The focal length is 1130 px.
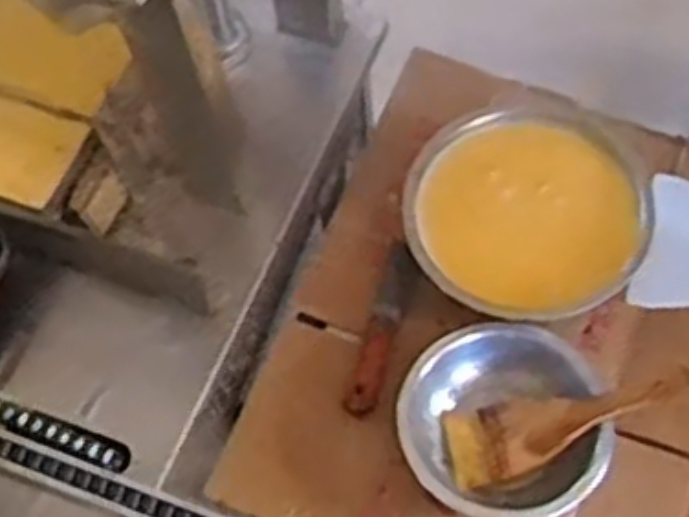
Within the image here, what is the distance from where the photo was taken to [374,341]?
1.075 m

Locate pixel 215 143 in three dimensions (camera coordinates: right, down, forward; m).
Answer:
(-0.103, -0.091, 0.910)

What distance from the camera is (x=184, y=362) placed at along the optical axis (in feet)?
3.252

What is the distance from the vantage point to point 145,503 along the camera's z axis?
0.894 m

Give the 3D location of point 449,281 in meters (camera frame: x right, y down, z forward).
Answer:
(0.096, 0.021, 1.027)

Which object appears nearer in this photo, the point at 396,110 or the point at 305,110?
the point at 305,110

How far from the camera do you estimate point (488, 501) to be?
3.317 feet

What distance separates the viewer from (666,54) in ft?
6.603

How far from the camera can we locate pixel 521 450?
101.6 centimetres

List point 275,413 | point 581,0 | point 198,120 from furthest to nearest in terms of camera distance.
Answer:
1. point 581,0
2. point 275,413
3. point 198,120

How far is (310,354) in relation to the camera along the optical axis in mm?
1096

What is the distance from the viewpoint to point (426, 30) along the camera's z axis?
7.052 ft

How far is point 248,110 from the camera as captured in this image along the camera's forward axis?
110.8 centimetres

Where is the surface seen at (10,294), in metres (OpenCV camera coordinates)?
(-0.295, 0.032, 1.003)

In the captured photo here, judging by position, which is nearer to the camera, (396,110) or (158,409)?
(158,409)

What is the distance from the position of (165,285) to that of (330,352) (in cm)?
19.5

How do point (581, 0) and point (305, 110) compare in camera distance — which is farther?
point (581, 0)

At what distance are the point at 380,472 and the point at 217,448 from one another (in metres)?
0.162

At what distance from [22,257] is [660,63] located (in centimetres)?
136.2

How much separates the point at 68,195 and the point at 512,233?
15.78 inches

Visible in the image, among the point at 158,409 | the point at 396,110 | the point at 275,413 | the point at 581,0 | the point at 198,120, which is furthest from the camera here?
the point at 581,0

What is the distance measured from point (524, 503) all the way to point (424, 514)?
0.299 ft

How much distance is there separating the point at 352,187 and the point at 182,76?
1.215 feet
